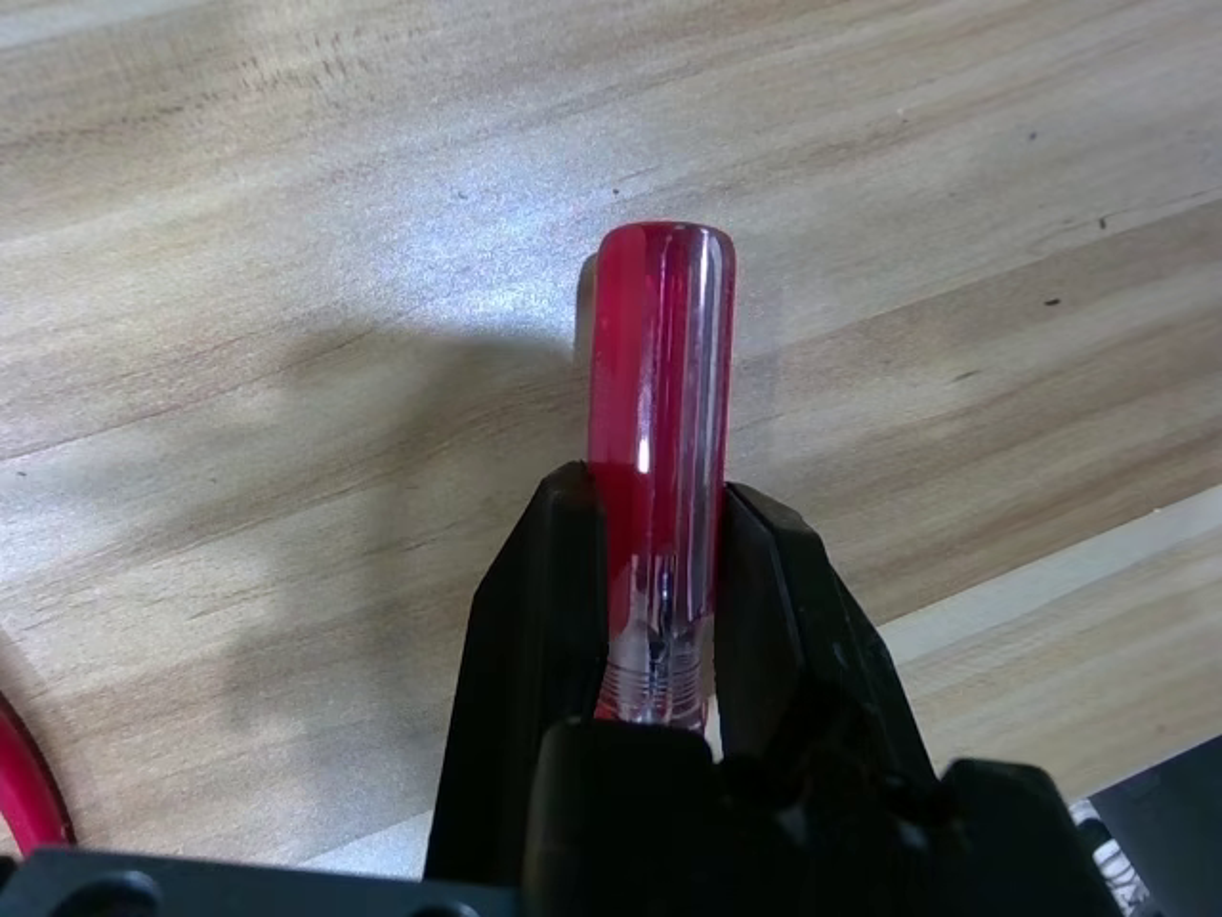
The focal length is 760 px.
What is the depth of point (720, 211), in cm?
12.9
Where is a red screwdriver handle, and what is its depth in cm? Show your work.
Position in the image: (659, 383)
Endpoints: (590, 470), (723, 477)
Size in the image = √((723 − 590)² + (477 − 470)²) = 133 px
True size ≈ 2.0 cm
Distance from the camera = focal length × true size / size in the image = 760 × 2.0 / 133 = 11.4 cm
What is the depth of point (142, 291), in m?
0.120
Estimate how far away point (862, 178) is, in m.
0.131
